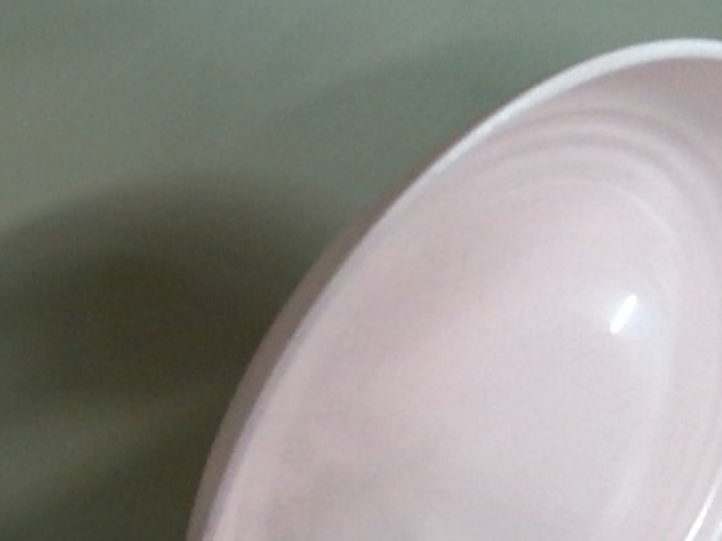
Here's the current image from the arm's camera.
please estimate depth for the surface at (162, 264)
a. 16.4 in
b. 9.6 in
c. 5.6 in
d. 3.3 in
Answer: b
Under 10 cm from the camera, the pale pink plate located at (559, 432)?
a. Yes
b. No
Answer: b
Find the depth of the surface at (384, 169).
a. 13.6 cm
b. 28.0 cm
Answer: b
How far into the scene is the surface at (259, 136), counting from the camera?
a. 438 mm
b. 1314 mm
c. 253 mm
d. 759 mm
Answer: c
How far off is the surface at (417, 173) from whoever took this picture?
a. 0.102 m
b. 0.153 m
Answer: b
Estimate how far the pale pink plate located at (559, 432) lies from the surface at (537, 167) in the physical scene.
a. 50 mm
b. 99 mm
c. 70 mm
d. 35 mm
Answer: c
